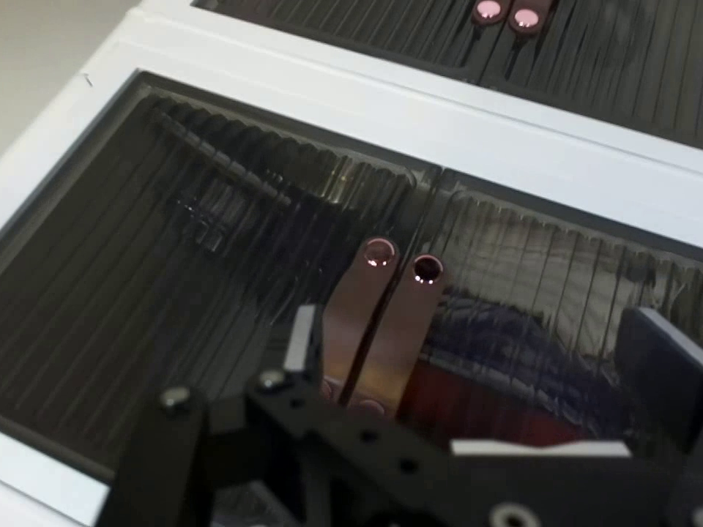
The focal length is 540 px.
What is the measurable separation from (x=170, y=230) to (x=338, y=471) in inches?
9.24

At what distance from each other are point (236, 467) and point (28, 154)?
27.7 centimetres

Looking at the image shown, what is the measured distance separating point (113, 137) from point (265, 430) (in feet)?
0.879

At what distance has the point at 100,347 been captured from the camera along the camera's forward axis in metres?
0.265

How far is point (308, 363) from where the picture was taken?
125 millimetres

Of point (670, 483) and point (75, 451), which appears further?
point (75, 451)

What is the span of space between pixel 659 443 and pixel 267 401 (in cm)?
23.9

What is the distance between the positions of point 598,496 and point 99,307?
0.252 metres

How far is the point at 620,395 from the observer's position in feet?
0.892

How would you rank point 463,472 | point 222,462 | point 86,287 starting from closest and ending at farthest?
point 463,472 < point 222,462 < point 86,287

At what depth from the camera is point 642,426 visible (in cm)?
26.6

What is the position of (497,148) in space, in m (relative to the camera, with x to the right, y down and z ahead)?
(0.089, -0.070, 0.326)

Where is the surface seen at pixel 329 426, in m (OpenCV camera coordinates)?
(-0.004, 0.028, 0.094)

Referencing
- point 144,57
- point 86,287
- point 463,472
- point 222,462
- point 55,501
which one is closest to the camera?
point 463,472

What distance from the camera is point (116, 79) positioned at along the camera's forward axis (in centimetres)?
34.2

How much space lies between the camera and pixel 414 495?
0.079m

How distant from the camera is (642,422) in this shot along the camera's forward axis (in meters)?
0.267

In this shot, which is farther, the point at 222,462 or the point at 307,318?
the point at 307,318

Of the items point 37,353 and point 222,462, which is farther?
point 37,353

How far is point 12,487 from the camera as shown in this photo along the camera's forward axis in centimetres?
22.9

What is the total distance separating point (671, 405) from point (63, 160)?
31.8 cm

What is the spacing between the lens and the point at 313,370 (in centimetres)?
12.6

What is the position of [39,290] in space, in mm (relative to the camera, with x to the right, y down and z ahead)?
(-157, 14, 276)
